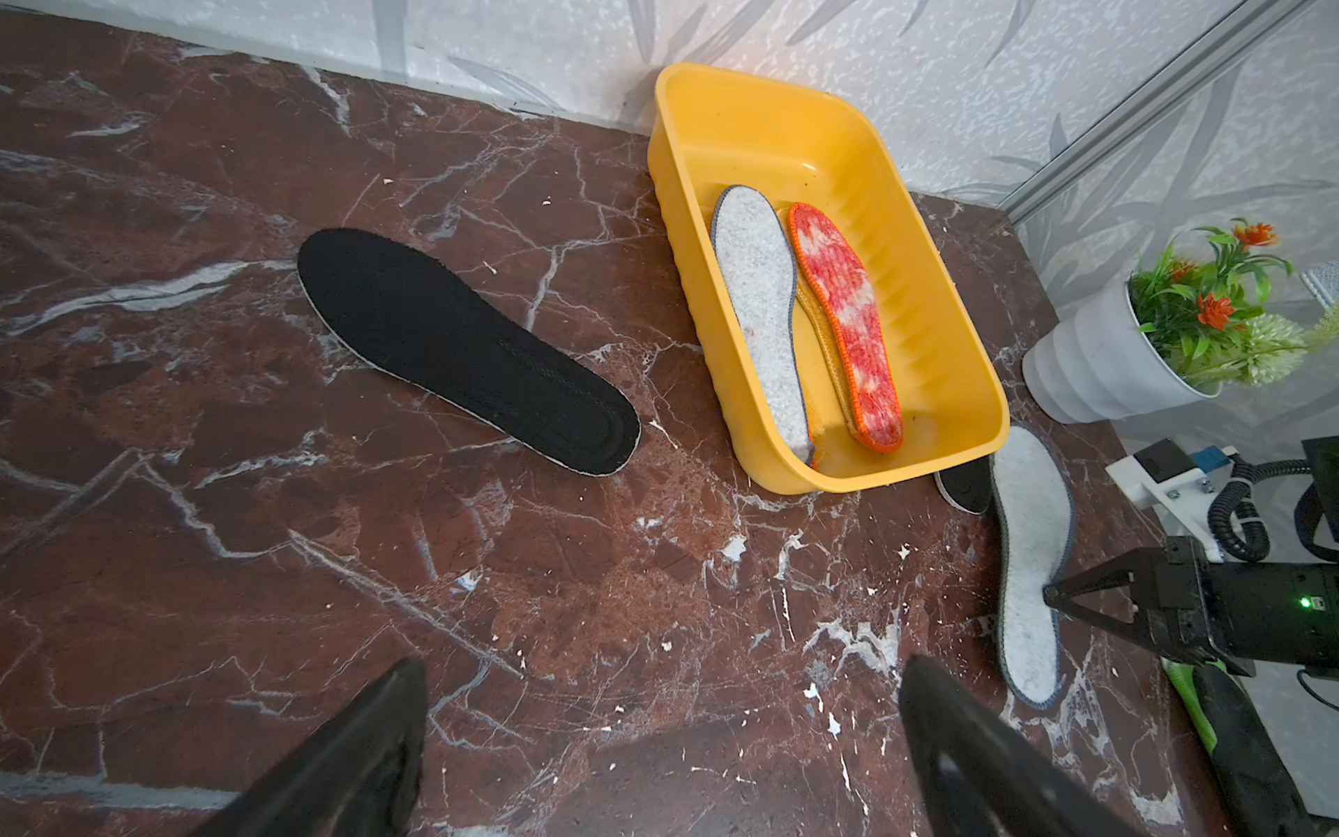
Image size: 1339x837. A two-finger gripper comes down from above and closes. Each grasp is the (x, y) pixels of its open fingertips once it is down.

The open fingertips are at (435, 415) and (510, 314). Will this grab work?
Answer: Yes

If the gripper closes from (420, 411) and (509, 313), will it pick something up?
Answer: Yes

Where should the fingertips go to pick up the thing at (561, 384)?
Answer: [[423, 414], [511, 312]]

